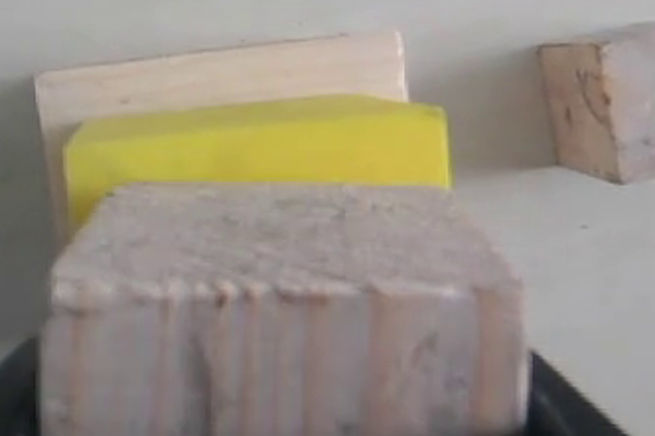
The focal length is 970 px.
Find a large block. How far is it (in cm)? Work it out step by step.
Position in the image: (285, 365)
Edge pixels: (42, 427), (519, 427)
Size in pixels = 519 - 42 = 477 px
Real size: about 4.4 cm
Depth = focal length * real size / size in pixels = 970 * 4.4 / 477 = 8.9 cm
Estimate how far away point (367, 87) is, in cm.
21.1
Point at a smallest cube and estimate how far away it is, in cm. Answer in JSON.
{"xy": [644, 97], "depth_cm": 26.2}
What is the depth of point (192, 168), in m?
0.147
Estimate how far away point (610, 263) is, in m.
0.309
